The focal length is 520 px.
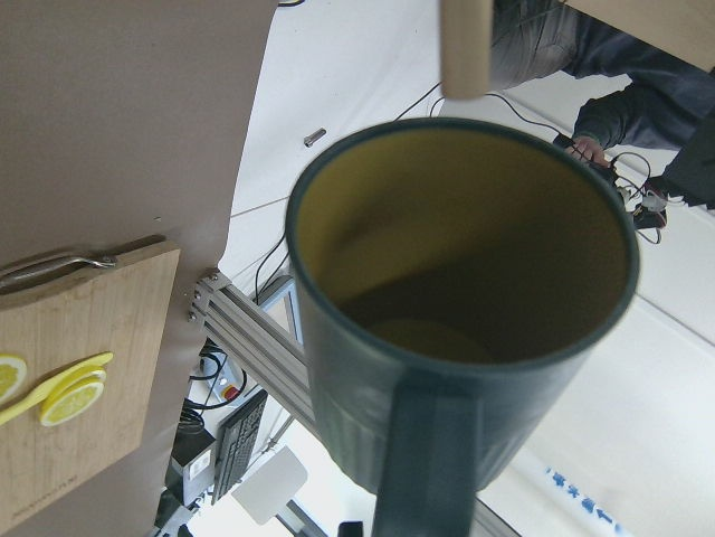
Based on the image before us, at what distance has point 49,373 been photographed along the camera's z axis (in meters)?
0.441

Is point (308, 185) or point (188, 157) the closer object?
point (308, 185)

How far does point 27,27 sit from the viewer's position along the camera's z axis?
0.281 meters

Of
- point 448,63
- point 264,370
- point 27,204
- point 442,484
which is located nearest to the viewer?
point 442,484

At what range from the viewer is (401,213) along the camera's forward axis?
0.166 meters

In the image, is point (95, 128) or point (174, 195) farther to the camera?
point (174, 195)

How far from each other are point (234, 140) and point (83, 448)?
0.371m

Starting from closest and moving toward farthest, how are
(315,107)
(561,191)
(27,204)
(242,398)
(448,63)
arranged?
(448,63) < (561,191) < (27,204) < (315,107) < (242,398)

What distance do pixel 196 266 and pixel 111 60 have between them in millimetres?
247

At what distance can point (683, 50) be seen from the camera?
2.456 ft

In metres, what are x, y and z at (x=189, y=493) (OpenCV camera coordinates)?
(-0.365, 0.480, 1.122)

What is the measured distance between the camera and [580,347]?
106 mm

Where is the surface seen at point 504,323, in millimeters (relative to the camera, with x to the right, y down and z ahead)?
(49, 17, 174)

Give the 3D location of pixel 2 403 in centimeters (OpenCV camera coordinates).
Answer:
(-28.5, 10.6, 41.5)

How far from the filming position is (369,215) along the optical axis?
163 mm

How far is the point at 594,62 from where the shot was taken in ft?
3.936

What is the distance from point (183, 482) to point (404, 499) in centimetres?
108.4

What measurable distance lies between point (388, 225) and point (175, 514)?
119.2 centimetres

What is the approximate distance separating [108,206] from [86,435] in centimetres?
28.4

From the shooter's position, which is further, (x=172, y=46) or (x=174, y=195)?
(x=174, y=195)

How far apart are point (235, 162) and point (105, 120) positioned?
149 millimetres

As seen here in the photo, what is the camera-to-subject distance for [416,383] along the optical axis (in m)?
0.104

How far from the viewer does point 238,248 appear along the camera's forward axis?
791mm
